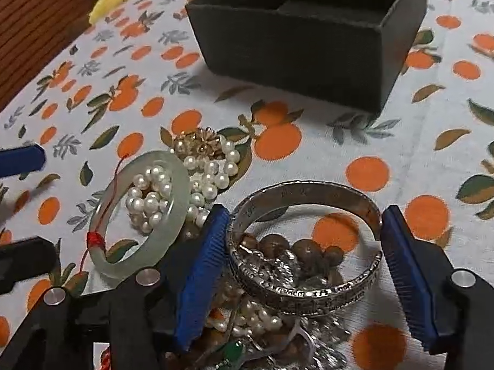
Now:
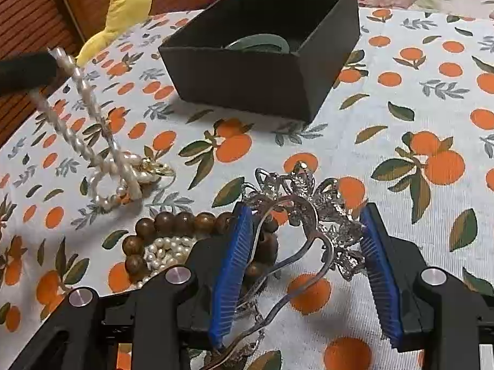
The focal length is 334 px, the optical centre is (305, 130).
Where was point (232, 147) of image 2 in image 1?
[276, 140]
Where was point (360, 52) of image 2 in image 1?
[428, 33]
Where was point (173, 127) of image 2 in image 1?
[199, 106]
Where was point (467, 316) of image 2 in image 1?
on the gripper
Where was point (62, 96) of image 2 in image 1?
[68, 58]
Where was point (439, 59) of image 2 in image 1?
out of view
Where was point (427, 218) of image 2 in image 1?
out of view
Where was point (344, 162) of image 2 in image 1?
[423, 174]
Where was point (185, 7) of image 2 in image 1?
out of view
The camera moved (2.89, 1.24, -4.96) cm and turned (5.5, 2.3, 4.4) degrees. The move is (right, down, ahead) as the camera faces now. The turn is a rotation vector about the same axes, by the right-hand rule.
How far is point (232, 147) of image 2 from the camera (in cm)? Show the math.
Match in image 1: (276, 140)
Lens distortion: small
Without the rotation = (276, 140) rotated by (-5.5, -2.3, -4.4) degrees = (264, 175)
Parallax in x = 264 − 232 = 32 px
Pixels from centre = 264 − 305 = -41 px
Depth = (focal length × move right − pixels from centre × move ahead) / parallax = (334 × 2.89 − (-41) × (-4.96)) / 32 = (965.26 − 203.36) / 32 = 761.9 / 32 = 23.8 cm
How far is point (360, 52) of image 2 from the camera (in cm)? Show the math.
Match in image 1: (428, 33)
Lens distortion: too large to triangulate
Depth by eye ≈ 29.2 cm
